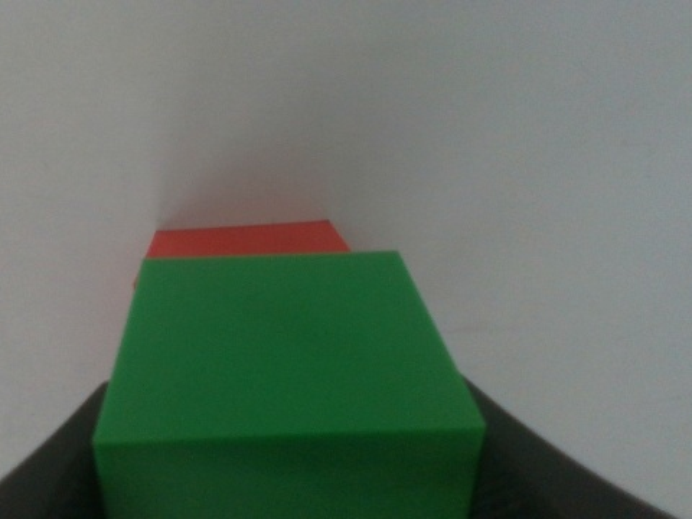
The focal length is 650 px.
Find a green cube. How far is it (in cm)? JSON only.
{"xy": [289, 411], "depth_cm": 8.8}
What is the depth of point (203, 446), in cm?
8.4
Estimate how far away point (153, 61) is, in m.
0.171
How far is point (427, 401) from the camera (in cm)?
9.3
